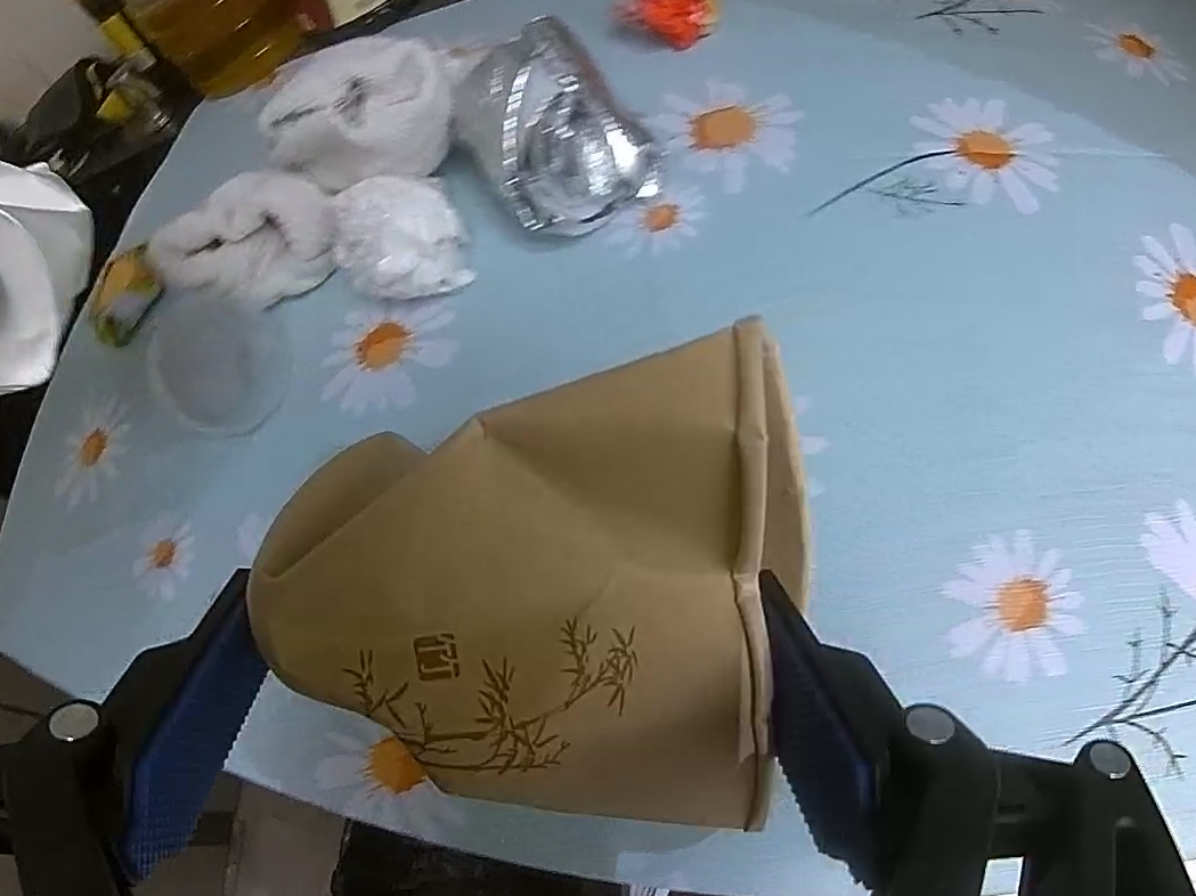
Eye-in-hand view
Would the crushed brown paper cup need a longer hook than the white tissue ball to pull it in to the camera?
no
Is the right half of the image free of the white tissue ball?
yes
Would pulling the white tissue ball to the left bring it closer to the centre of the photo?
no
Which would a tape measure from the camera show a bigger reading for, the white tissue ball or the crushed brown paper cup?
the white tissue ball
